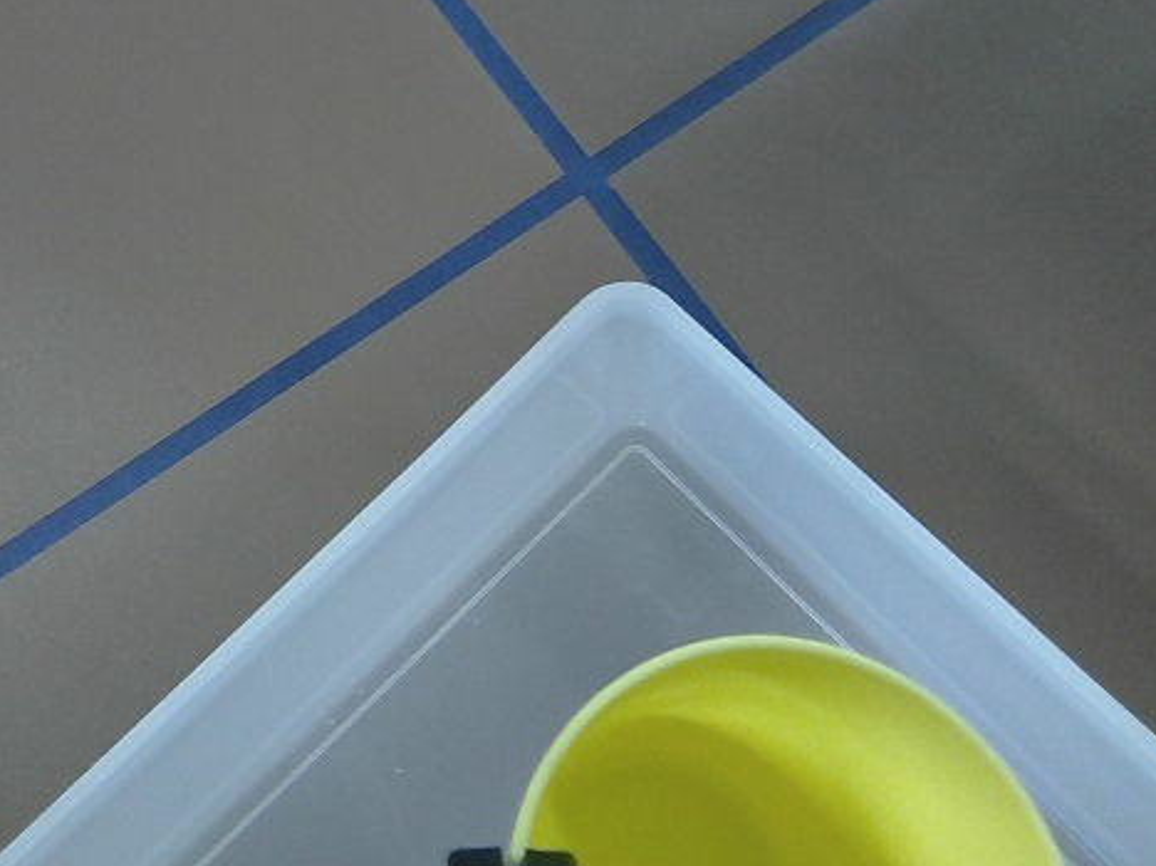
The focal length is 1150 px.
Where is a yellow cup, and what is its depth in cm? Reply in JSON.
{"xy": [758, 760], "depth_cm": 22.1}
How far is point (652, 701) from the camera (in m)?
0.214
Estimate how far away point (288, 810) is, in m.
0.342
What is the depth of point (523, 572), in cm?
35.3
